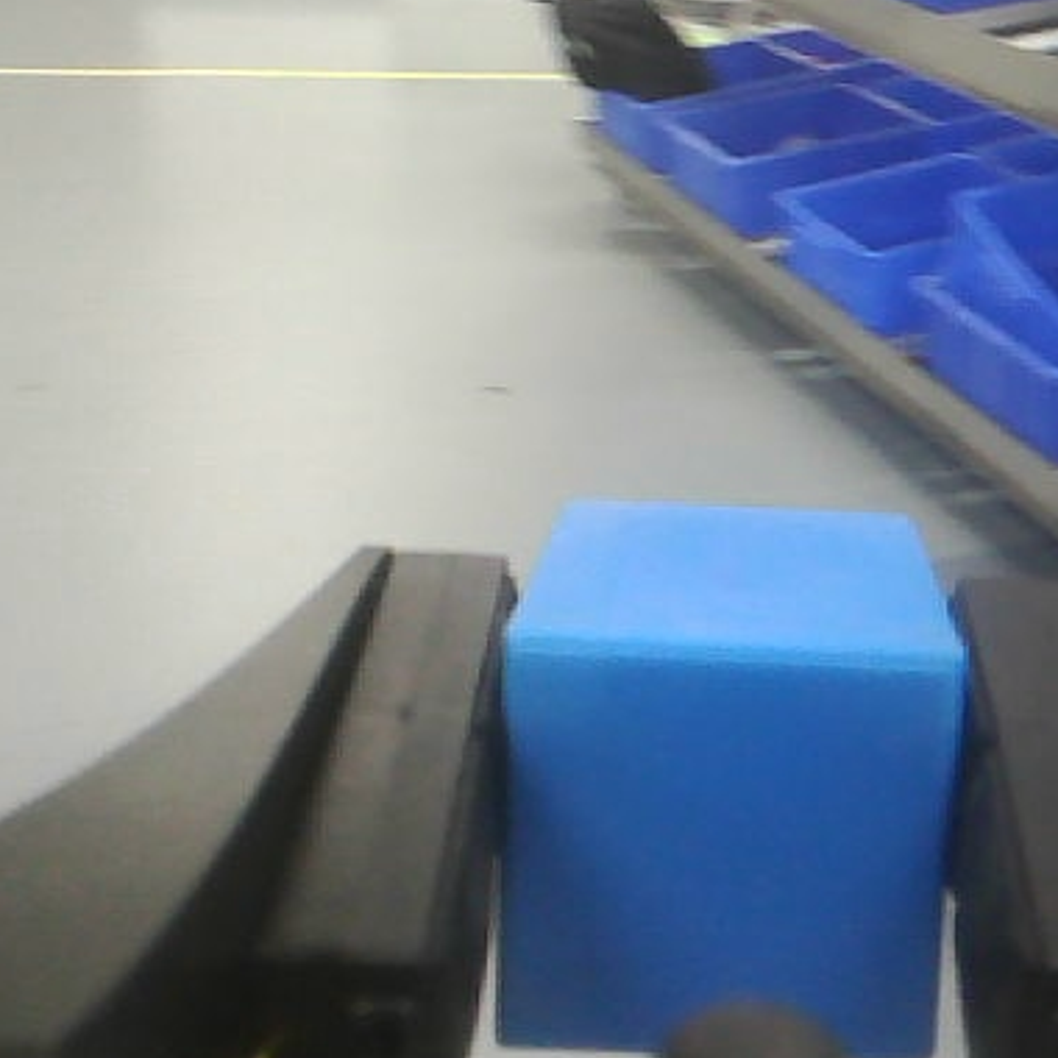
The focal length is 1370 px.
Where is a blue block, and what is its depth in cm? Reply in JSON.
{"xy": [739, 680], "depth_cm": 10.5}
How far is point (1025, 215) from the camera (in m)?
2.043
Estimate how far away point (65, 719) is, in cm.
152.1
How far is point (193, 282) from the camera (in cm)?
263.8
